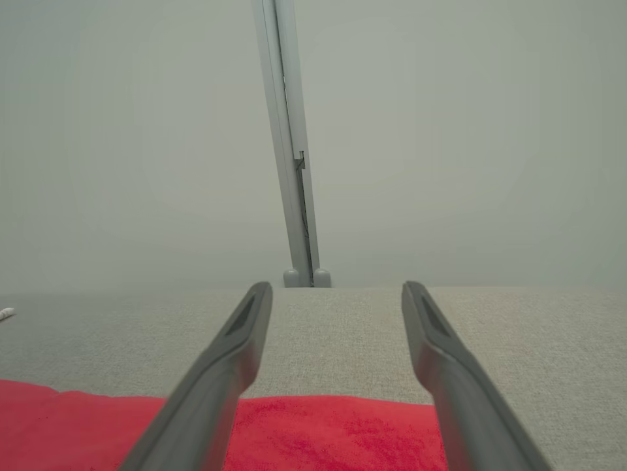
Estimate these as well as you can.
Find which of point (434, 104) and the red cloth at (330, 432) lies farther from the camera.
point (434, 104)

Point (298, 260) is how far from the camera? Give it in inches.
29 in

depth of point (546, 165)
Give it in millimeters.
572 mm

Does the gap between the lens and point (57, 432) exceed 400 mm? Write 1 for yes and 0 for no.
0

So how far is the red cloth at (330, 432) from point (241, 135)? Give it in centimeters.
60 cm

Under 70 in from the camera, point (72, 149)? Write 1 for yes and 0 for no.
1

